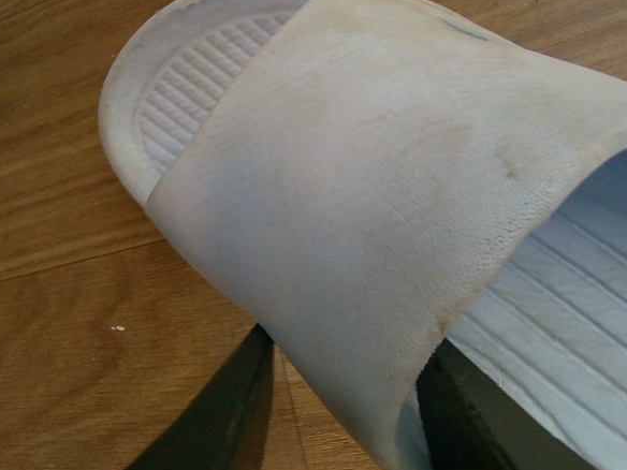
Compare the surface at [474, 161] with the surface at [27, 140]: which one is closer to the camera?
Of the two, the surface at [474, 161] and the surface at [27, 140], the one nearest the camera is the surface at [474, 161].

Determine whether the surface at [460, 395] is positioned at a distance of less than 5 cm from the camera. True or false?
false

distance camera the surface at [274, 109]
The range from the camera to the surface at [274, 109] is 8.2 cm.

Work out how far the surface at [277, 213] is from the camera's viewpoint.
The distance between the lens and the surface at [277, 213] is 7.9 cm.

